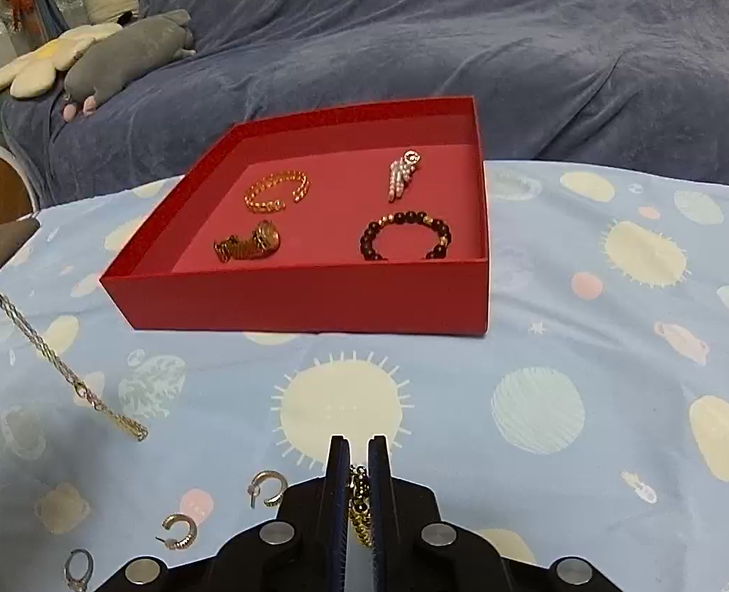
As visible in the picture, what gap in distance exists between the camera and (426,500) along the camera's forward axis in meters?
0.090

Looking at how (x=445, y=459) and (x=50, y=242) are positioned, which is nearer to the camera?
(x=445, y=459)

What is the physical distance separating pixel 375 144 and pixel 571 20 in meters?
0.782

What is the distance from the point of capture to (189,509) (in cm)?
17.8

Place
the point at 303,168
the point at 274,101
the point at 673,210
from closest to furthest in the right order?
1. the point at 673,210
2. the point at 303,168
3. the point at 274,101

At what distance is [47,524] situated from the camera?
6.83 inches

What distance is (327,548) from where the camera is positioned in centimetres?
7.1

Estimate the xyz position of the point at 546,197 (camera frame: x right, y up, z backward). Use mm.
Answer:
(140, 78, -312)

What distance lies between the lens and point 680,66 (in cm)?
58.9

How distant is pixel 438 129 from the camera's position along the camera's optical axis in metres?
0.383

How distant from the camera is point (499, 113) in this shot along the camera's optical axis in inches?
27.49

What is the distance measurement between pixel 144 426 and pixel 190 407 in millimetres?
31

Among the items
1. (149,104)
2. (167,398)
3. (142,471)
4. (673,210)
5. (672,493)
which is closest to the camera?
(672,493)

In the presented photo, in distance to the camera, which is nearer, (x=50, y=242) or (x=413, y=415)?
(x=413, y=415)

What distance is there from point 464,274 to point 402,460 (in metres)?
0.089

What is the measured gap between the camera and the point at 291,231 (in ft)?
1.089

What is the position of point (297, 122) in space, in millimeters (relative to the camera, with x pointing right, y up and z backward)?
(-65, 171, -403)

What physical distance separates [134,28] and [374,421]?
4.462 feet

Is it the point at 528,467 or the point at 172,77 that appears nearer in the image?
the point at 528,467

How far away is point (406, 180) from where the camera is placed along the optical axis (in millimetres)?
343

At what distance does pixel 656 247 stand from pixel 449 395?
0.626 ft

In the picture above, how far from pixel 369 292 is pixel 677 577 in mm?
197

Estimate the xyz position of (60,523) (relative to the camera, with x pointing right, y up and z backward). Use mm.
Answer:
(-169, -122, -174)
